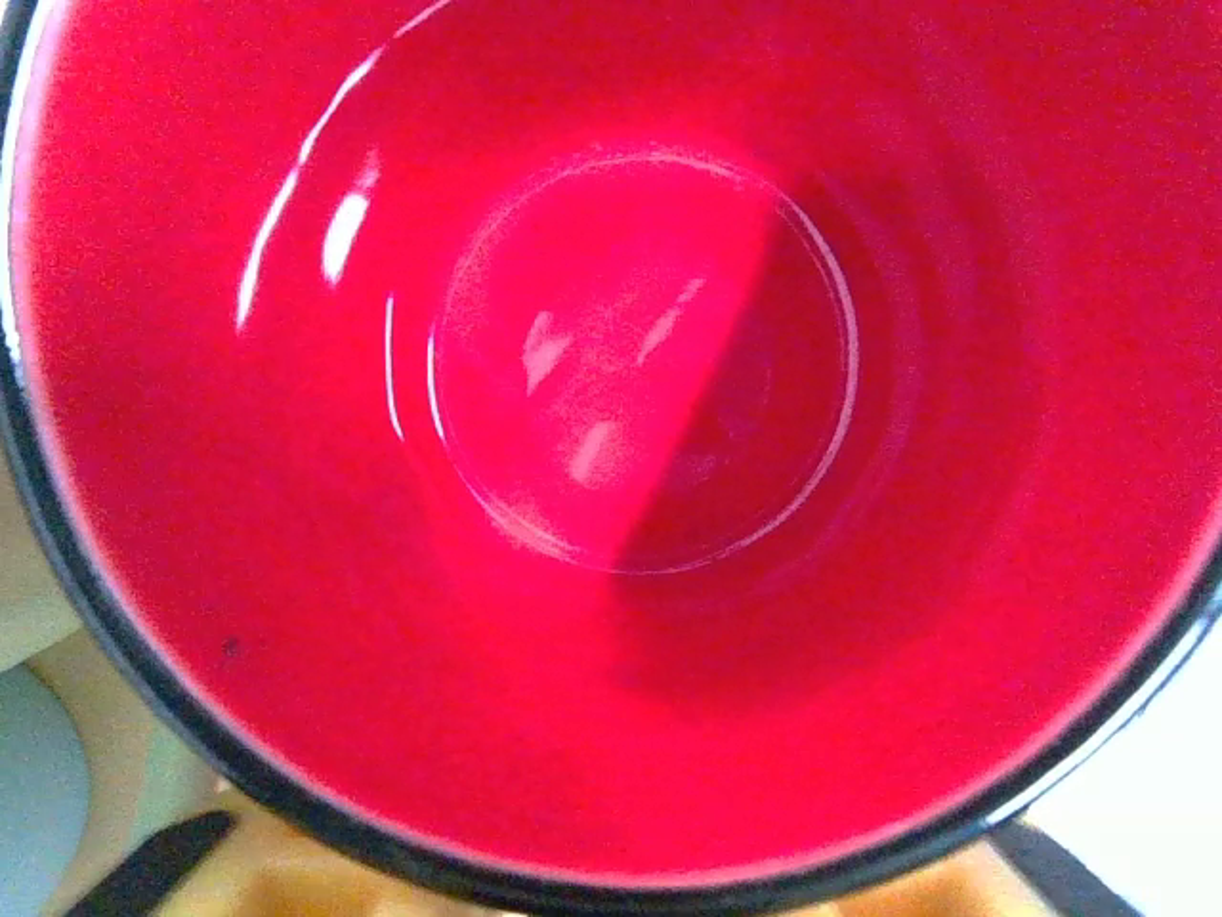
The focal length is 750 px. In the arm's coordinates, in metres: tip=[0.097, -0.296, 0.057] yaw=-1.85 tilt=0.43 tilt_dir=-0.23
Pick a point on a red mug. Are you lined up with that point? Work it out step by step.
Red mug: at (625, 449)
Going straight down, the gripper lands at: (608, 652)
Error right in the picture ≈ 0.003 m
Error up in the picture ≈ 0.036 m
Picture right, in the arm's axes = (cos(yaw), sin(yaw)) = (cos(-1.85), sin(-1.85)) = (-0.276, -0.961)
Picture up, in the arm's axes = (-sin(yaw), cos(yaw)) = (0.961, -0.276)
Move = error right × picture right + error up × picture up = 0.003 × (-0.276, -0.961) + 0.036 × (0.961, -0.276) = (0.034, -0.013) m
Goal = tip + move = (0.097, -0.296) + (0.034, -0.013) = (0.131, -0.309) m
Distance to move = √(0.034² + (-0.013)²) = 0.036 m
Lined up (within 0.02 m)? 0.036 ≥ 0.02, so no
